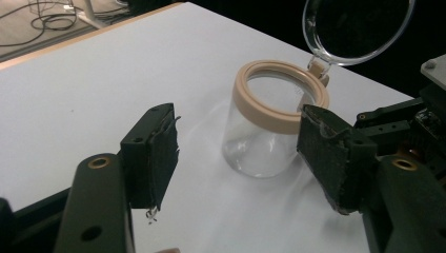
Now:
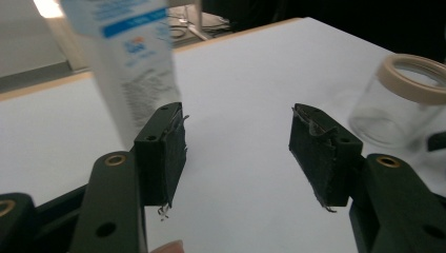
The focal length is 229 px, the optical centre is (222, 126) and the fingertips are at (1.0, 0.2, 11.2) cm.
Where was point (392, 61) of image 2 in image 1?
[249, 73]
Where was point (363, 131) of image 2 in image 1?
[239, 159]
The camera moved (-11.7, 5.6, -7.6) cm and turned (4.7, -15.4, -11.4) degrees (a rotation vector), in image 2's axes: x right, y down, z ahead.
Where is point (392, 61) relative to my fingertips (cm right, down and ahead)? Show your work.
In image 1: (249, 73)
Lens distortion: small
With the camera's turn undone = (249, 73) rotated by (-4.7, 15.4, 11.4) degrees = (323, 102)
Parallax in x = 323 - 392 = -69 px
Pixels from centre = 323 - 222 = 101 px
Depth = (focal length * move right - pixels from centre * move ahead) / parallax = (229 * (-11.7) - 101 * (-7.6)) / (-69) = (-2679.3 - (-767.6)) / (-69) = -1911.7 / (-69) = 27.7 cm
Right of the camera ~ 20.8 cm
Down from the camera ~ -7.9 cm
From the fingertips = (right, down, depth) - fingertips = (20.8, -7.9, 27.7) - (1.0, 0.2, 11.2) = (19.8, -8.1, 16.5) cm
Between the fingers? no
